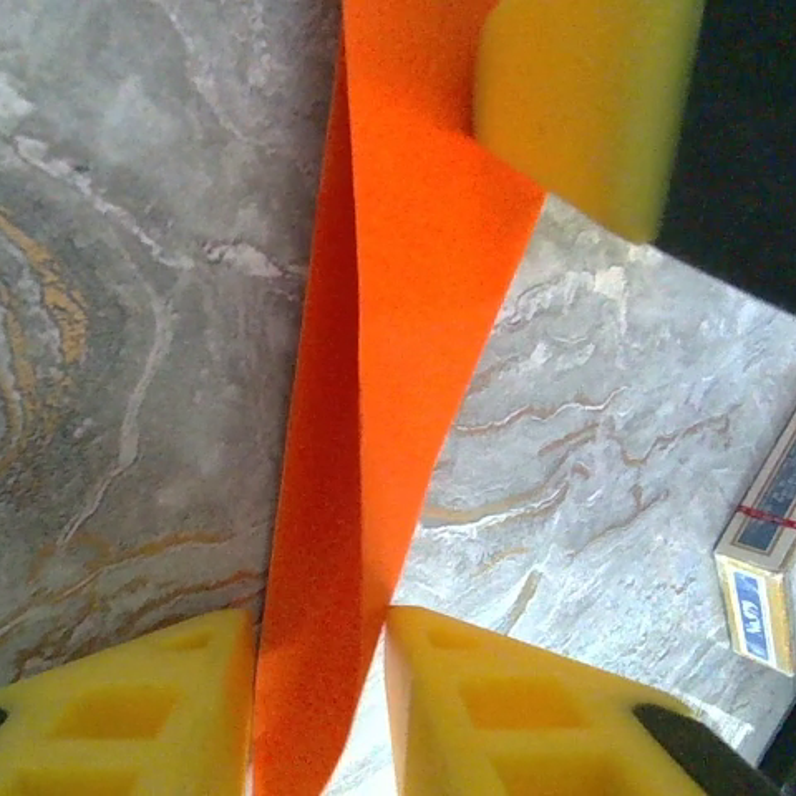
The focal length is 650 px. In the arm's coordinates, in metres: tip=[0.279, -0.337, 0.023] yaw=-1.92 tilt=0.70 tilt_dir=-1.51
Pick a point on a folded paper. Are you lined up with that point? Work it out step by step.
Folded paper: at (388, 332)
Spot straight below the gripper: (315, 643)
Gap right in the picture ~ 0.014 m
Gap up in the picture ~ 0.043 m
Picture right, in the arm's axes = (cos(yaw), sin(yaw)) = (cos(-1.92), sin(-1.92)) = (-0.342, -0.940)
Picture up, in the arm's axes = (-sin(yaw), cos(yaw)) = (0.940, -0.342)
Move = gap right * picture right + gap up * picture up = 0.014 * (-0.342, -0.940) + 0.043 * (0.940, -0.342) = (0.036, -0.028) m
Goal = tip + move = (0.279, -0.337) + (0.036, -0.028) = (0.315, -0.365) m
Distance to move = sqrt(0.036**2 + (-0.028)**2) = 0.046 m
Lined up (within 0.02 m)? 0.046 >= 0.02, so no
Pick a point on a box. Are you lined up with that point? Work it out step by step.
Box: at (771, 572)
Spot straight below the gripper: (315, 643)
Gap right in the picture ~ 0.165 m
Gap up in the picture ~ -0.036 m, ignoring height (the point only appears above the landing spot because of the viewpoint)
Picture right, in the arm's axes = (cos(yaw), sin(yaw)) = (cos(-1.92), sin(-1.92)) = (-0.342, -0.940)
Picture up, in the arm's axes = (-sin(yaw), cos(yaw)) = (0.940, -0.342)
Move = gap right * picture right + gap up * picture up = 0.165 * (-0.342, -0.940) + (-0.036) * (0.940, -0.342) = (-0.090, -0.143) m
Goal = tip + move = (0.279, -0.337) + (-0.090, -0.143) = (0.189, -0.480) m
Distance to move = sqrt((-0.090)**2 + (-0.143)**2) = 0.169 m
Lined up (within 0.02 m)? 0.169 >= 0.02, so no
